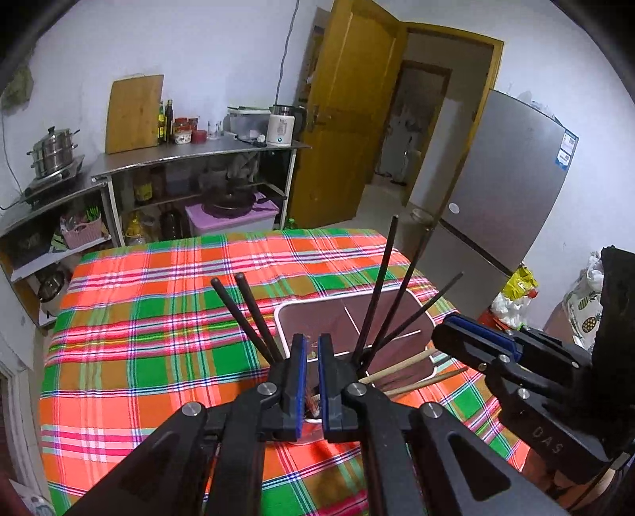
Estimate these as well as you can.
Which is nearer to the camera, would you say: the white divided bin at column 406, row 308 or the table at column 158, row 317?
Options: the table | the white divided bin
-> the white divided bin
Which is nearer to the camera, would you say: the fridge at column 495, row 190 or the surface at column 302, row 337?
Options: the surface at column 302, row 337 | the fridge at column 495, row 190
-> the surface at column 302, row 337
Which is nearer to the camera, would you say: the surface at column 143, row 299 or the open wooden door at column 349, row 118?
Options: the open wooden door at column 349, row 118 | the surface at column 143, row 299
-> the surface at column 143, row 299
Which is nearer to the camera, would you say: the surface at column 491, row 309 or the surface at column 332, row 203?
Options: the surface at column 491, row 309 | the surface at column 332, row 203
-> the surface at column 491, row 309
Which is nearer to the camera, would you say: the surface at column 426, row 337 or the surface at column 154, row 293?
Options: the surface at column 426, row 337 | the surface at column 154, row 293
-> the surface at column 426, row 337
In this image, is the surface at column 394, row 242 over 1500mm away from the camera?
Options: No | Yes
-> Yes
